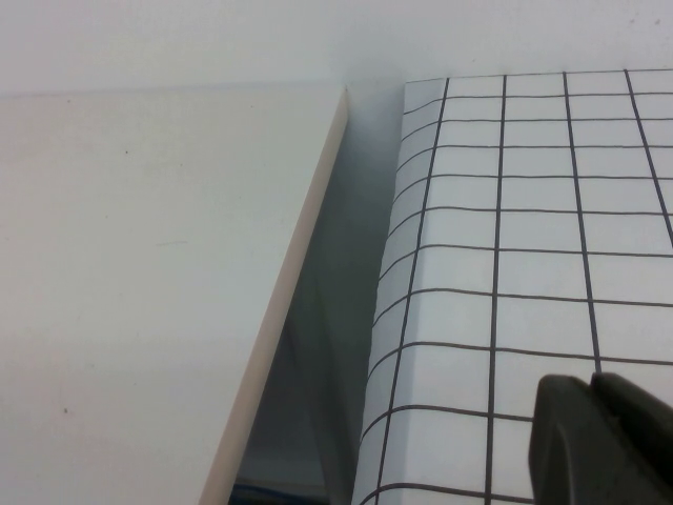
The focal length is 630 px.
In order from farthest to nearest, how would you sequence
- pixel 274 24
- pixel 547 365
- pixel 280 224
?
1. pixel 274 24
2. pixel 280 224
3. pixel 547 365

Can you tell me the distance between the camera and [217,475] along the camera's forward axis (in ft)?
1.06

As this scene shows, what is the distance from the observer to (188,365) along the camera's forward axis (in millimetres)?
378

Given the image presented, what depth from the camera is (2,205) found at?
1.823 feet

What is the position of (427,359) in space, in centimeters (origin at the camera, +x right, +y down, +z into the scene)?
(5.1, 5.9, 35.8)

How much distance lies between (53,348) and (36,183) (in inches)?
9.23

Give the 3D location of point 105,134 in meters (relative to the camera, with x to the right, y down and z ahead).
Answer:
(-0.235, -0.123, 0.640)

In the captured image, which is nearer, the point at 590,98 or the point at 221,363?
the point at 221,363

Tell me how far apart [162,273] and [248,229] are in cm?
7.2

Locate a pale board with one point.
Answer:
(138, 296)

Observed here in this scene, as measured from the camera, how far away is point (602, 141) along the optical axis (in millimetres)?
508

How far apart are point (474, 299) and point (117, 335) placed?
8.98 inches

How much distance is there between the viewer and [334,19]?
1.996ft

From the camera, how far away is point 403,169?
53.5 cm

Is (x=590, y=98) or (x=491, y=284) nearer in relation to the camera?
(x=491, y=284)

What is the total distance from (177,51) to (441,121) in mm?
295

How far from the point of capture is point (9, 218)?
1.760 ft

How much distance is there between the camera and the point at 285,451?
37.52 inches
